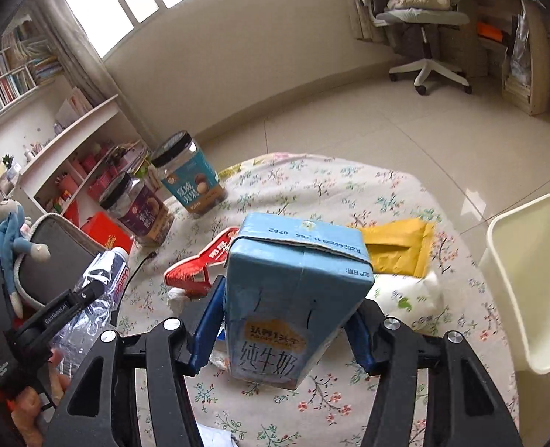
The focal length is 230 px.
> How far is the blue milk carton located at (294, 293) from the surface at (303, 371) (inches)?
2.6
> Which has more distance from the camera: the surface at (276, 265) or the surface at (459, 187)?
surface at (459, 187)
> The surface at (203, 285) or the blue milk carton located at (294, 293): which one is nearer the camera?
blue milk carton located at (294, 293)
